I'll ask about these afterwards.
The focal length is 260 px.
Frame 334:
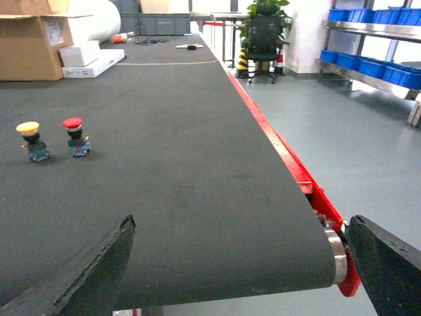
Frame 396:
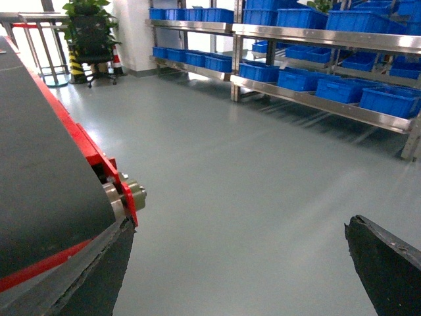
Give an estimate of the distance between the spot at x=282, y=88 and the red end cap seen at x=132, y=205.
246.7 centimeters
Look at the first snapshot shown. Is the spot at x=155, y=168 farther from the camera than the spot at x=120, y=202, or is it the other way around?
the spot at x=155, y=168
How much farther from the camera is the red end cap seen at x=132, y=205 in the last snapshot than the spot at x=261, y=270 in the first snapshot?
12.3 centimeters
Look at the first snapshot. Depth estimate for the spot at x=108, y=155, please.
59.0 centimeters
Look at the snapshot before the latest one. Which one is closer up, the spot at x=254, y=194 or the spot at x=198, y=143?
the spot at x=254, y=194
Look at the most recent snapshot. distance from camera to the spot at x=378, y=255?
8.4 centimeters
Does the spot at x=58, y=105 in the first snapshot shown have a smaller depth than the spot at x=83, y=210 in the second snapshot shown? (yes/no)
no
